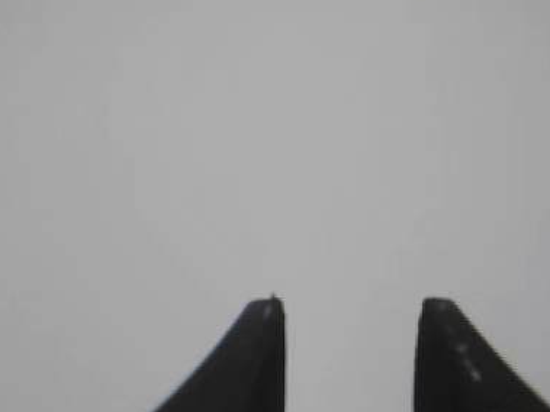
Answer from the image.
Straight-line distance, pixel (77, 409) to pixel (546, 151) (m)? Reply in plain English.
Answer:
Measured in 3D, the distance from pixel (77, 409) to pixel (546, 151) is 0.281 m.
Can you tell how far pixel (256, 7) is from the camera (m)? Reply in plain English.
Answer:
Looking through the camera, pixel (256, 7) is about 0.494 m away.
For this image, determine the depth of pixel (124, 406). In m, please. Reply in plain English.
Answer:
The estimated depth of pixel (124, 406) from the camera is 0.338 m.
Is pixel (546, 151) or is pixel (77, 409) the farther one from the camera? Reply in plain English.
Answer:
Depth comparison of pixel (546, 151) and pixel (77, 409): the farther is pixel (546, 151).
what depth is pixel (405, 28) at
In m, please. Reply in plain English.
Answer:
Along the camera's viewing axis, pixel (405, 28) is 0.471 m out.
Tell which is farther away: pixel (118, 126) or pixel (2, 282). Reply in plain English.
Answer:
Comparing pixel (2, 282) and pixel (118, 126), the more distant object is pixel (118, 126).
